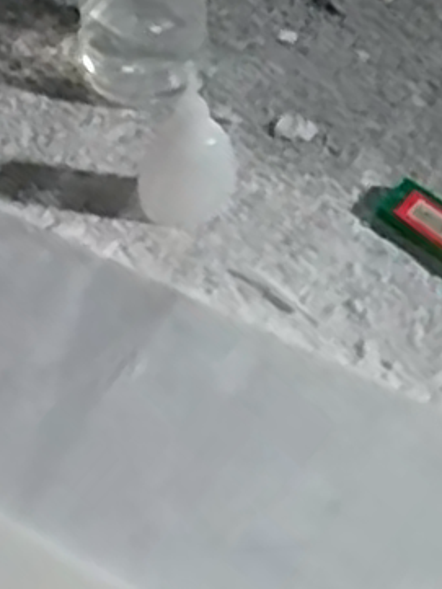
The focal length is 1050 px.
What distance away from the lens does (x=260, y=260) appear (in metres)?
0.496

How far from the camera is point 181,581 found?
412 millimetres

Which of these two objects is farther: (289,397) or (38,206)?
(38,206)

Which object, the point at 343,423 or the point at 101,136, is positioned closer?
the point at 343,423

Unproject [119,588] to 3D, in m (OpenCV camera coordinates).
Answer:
(-0.038, 0.110, 0.408)

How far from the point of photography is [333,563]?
0.420 meters

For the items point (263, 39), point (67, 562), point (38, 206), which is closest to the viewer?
point (67, 562)

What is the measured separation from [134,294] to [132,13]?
0.146m

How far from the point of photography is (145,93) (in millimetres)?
533

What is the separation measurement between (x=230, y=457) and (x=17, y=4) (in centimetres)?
28.9

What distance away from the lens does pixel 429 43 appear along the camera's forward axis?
571 millimetres

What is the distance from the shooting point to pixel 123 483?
1.406 feet

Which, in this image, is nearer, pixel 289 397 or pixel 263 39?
pixel 289 397

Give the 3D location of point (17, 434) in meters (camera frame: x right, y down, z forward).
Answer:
(-0.084, 0.057, 0.438)

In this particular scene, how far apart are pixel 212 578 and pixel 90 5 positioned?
279mm

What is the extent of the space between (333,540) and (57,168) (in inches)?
8.67

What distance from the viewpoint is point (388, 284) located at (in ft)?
1.617

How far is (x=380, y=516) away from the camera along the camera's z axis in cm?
43.1

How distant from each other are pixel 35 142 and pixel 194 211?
0.312 ft

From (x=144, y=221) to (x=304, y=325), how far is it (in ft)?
0.307

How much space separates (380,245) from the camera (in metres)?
0.504

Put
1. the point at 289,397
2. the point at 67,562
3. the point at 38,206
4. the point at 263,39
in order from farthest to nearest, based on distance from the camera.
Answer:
1. the point at 263,39
2. the point at 38,206
3. the point at 289,397
4. the point at 67,562

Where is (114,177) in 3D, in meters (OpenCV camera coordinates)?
(-0.053, -0.058, 0.518)
